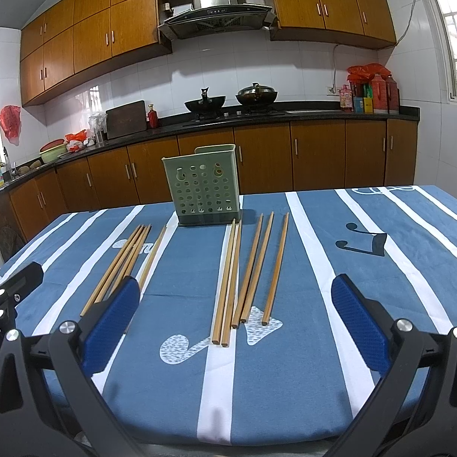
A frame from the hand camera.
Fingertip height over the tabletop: 0.12 m.
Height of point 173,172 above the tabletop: 0.11 m.
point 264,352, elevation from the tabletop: 0.00 m.
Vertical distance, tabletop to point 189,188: 0.08 m.
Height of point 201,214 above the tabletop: 0.02 m.
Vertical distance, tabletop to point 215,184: 0.08 m.
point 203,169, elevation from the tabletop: 0.11 m.
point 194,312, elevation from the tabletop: 0.00 m.
